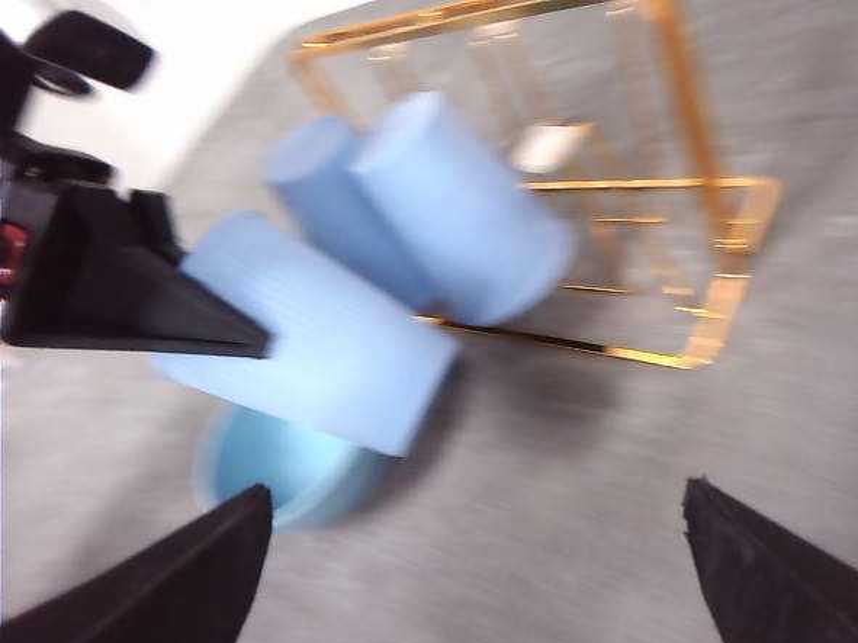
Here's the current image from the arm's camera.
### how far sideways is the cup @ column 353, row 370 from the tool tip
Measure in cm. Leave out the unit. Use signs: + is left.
4.9

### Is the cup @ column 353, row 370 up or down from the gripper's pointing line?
down

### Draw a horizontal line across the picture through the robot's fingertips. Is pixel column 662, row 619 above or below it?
below

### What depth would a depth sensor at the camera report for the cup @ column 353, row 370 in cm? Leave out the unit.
25.6

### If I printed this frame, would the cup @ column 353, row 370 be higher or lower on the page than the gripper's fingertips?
higher

